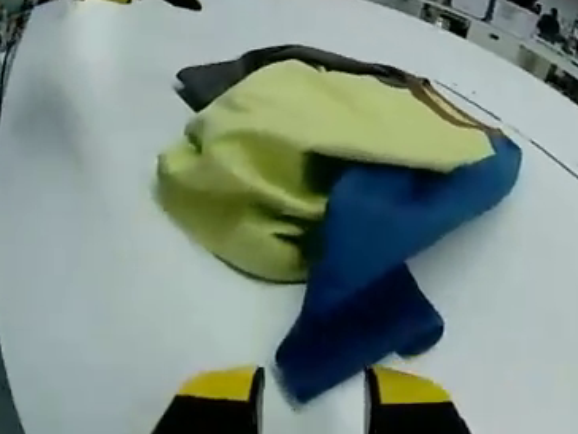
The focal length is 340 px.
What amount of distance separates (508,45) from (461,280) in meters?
2.216

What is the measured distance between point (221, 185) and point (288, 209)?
0.037m

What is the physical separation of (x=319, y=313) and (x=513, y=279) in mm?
146

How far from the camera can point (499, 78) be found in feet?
1.888

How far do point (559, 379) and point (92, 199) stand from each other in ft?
1.036

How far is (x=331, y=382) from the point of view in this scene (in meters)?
0.132

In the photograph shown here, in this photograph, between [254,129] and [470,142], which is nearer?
[254,129]

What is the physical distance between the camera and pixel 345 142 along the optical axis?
0.628ft

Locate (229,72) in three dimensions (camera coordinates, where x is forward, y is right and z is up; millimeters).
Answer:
(333, -65, 155)

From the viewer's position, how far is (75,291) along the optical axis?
0.484 feet

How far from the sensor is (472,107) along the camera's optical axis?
404mm

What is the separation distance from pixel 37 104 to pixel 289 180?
1.055 feet

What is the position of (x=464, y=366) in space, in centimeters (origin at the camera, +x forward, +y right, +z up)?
(14.3, 8.9, -7.7)

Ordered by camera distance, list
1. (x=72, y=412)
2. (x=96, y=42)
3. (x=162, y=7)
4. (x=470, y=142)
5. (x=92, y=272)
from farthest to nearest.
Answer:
(x=162, y=7) > (x=96, y=42) > (x=470, y=142) > (x=92, y=272) > (x=72, y=412)

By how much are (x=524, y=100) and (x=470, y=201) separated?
0.495 m

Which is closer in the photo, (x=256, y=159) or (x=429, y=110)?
(x=256, y=159)

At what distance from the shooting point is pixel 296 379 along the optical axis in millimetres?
132

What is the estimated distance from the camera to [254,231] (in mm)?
167

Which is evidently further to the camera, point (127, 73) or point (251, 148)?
point (127, 73)

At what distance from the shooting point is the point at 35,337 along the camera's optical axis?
0.124 m

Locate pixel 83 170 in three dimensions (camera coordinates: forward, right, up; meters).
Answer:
(0.214, -0.153, 0.033)

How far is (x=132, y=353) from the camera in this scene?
0.132m

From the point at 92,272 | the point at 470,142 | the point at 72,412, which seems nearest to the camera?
the point at 72,412
